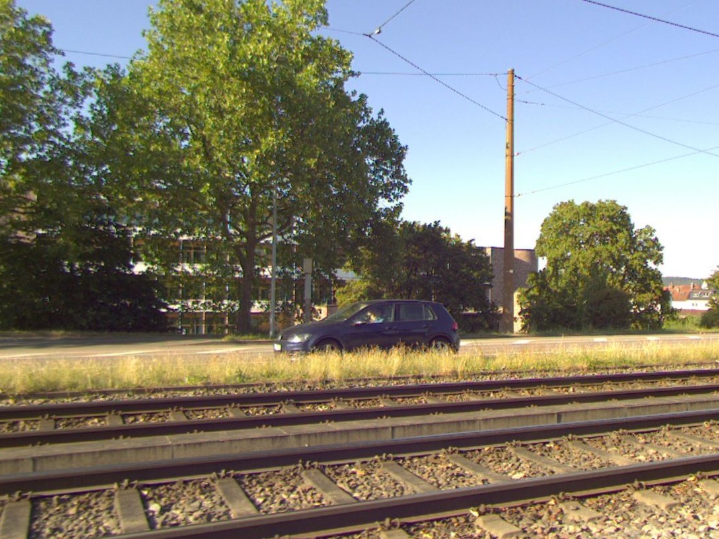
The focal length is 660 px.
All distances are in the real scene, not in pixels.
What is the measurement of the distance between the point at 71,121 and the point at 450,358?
1810 centimetres

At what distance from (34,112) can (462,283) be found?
929 inches

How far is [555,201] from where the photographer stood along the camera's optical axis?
2081 inches

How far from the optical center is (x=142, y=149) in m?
21.8

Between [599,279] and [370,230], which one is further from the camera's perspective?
[599,279]

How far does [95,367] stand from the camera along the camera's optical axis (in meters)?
9.49

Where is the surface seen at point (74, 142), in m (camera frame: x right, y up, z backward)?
(-11.60, 4.99, -28.24)

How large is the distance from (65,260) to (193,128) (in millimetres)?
7707

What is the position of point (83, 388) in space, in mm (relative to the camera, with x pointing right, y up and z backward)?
(-3515, -1464, -8735)

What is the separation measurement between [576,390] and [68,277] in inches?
911

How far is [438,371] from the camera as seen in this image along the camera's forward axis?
10.8 meters

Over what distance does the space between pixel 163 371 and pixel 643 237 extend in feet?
155

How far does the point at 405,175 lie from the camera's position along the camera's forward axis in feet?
97.7

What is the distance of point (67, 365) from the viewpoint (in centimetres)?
926

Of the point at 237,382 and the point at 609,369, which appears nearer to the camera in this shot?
the point at 237,382

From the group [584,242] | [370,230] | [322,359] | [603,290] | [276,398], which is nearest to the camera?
[276,398]

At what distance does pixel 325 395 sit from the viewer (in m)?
8.50

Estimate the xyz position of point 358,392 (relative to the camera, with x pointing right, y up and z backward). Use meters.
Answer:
(0.00, -1.58, -8.82)

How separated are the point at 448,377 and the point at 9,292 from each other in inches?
831

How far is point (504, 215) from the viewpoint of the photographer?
99.2 feet

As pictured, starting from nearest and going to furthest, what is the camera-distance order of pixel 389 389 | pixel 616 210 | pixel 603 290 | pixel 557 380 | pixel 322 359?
pixel 389 389 < pixel 557 380 < pixel 322 359 < pixel 603 290 < pixel 616 210

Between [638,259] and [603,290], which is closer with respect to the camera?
[603,290]

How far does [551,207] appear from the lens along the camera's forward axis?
50.8 m
